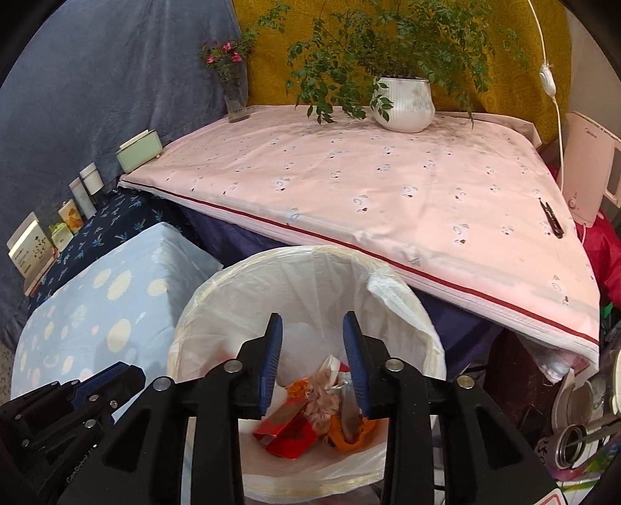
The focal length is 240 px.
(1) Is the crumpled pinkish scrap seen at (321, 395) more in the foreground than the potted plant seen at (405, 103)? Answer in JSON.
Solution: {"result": true}
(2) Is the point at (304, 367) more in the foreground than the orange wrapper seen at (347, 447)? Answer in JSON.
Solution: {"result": false}
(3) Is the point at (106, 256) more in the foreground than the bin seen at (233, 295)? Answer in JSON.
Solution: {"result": false}
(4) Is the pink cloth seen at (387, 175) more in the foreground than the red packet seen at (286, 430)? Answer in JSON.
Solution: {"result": false}
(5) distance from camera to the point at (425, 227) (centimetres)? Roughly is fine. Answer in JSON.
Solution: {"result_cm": 24}
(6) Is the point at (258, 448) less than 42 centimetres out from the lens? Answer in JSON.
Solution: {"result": true}
